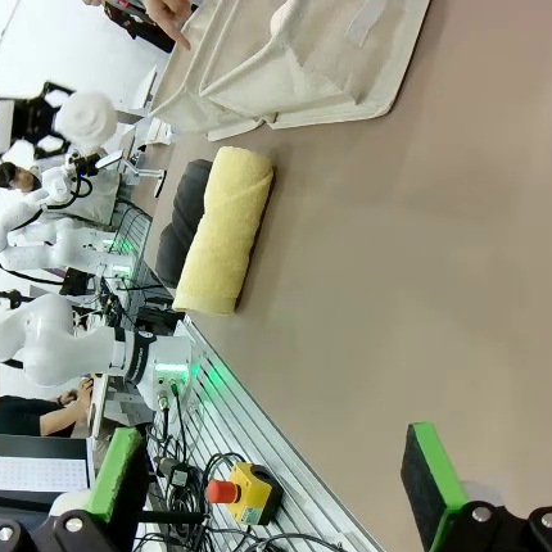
Judging by the image, how wide do you think the yellow towel is (cm)? Reply in plain English.

The width of the yellow towel is 7.1 centimetres.

Before I go further, how long is the yellow towel (cm)? Reply in plain English.

Taking its longest dimension, the yellow towel measures about 20.8 centimetres.

What depth does the camera see the yellow towel at (cm)? Reply in plain English.

The yellow towel has a depth from the camera of 55.8 centimetres.

Camera-to-emergency stop button range (cm)? Reply in plain English.

The range from the camera to the emergency stop button is 66.7 centimetres.

